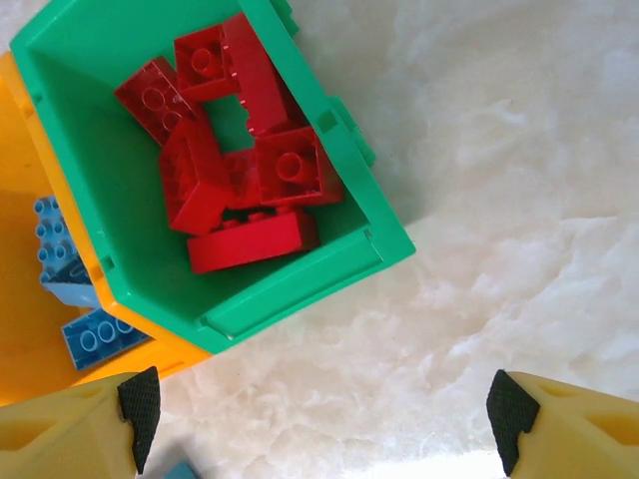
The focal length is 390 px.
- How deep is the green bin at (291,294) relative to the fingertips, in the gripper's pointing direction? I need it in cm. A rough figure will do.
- Approximately 9 centimetres.
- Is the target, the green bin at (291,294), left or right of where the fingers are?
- Left.
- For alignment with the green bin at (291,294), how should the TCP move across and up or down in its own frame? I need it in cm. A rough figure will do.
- Left: 1 centimetre, down: 3 centimetres.
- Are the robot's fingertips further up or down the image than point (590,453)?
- The robot's fingertips are further up in the image.
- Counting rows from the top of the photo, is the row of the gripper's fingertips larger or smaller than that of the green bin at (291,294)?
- The row number is larger for the gripper's fingertips.
